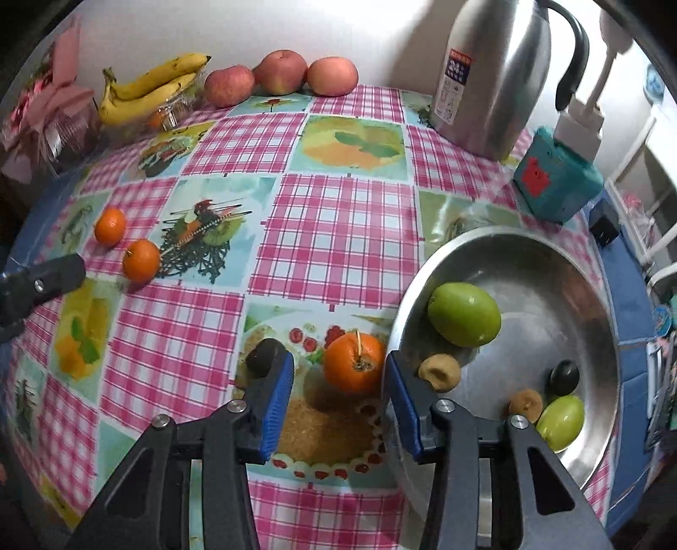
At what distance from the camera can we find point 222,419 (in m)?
0.066

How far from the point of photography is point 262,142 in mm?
244

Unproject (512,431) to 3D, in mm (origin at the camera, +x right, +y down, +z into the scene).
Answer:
(54, 43, 58)

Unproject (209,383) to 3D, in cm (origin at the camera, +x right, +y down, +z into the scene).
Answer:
(-8.6, 6.2, 15.2)

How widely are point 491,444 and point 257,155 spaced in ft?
0.951

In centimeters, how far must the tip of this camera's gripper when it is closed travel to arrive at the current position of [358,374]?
1.2

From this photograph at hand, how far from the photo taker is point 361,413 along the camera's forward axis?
14.8cm

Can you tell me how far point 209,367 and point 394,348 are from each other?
12.2 centimetres

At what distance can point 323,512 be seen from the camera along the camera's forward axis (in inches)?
4.71

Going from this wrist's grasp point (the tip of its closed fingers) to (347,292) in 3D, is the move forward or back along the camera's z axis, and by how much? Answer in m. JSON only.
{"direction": "forward", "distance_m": 0.050}

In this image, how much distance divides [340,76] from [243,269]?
0.973ft

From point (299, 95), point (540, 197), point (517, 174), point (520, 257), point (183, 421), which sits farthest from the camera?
point (299, 95)

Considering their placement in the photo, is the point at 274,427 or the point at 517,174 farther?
the point at 517,174

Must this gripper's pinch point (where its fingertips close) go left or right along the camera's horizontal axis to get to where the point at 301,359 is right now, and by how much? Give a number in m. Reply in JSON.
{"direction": "left", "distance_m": 0.024}

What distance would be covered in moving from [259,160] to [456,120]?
23.1cm

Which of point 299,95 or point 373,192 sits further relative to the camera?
point 299,95

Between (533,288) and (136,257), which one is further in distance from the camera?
(533,288)

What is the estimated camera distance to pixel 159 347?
0.159 metres

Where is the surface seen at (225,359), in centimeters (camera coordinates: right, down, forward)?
(-7.5, 4.6, 15.9)

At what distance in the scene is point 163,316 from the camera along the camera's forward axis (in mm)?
169

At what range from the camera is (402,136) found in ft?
0.841

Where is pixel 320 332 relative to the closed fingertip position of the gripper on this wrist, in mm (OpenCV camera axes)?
(-12, -9, 39)

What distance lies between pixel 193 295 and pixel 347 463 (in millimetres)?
161

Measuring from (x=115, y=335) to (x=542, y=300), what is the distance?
0.374 metres

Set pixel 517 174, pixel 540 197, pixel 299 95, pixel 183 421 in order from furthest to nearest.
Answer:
pixel 299 95 > pixel 517 174 > pixel 540 197 > pixel 183 421

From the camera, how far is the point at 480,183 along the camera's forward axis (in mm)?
231

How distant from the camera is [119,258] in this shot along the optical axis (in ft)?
0.624
